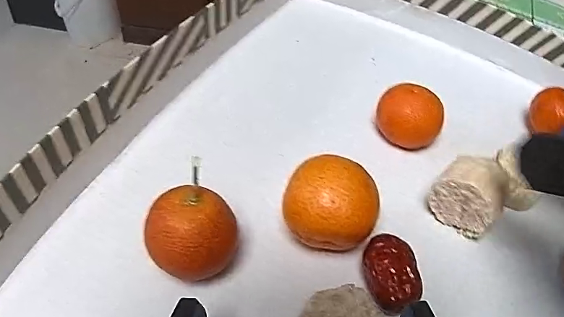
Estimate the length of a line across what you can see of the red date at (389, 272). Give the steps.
Actual span: about 1.8 cm
Edge pixels: (364, 280), (417, 265)
Apparent span = sqrt((417 - 364)^2 + (280 - 265)^2) = 55 px
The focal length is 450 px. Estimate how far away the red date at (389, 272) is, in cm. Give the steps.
Depth = focal length * actual span / apparent span = 450 * 1.8 / 55 = 14.7 cm
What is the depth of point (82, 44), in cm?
161.5
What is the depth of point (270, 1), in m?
0.251
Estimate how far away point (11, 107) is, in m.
1.378
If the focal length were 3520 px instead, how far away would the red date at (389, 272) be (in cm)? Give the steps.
Depth = focal length * actual span / apparent span = 3520 * 1.8 / 55 = 115.2 cm
